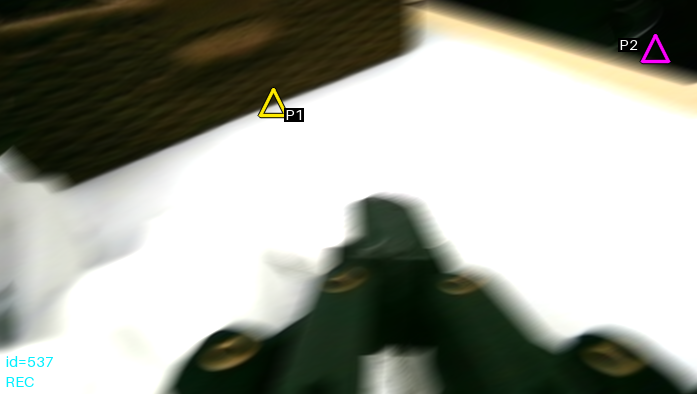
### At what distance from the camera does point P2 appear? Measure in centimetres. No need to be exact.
128 centimeters

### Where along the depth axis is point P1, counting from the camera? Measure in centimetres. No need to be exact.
35 centimeters

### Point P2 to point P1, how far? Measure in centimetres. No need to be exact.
157 centimeters

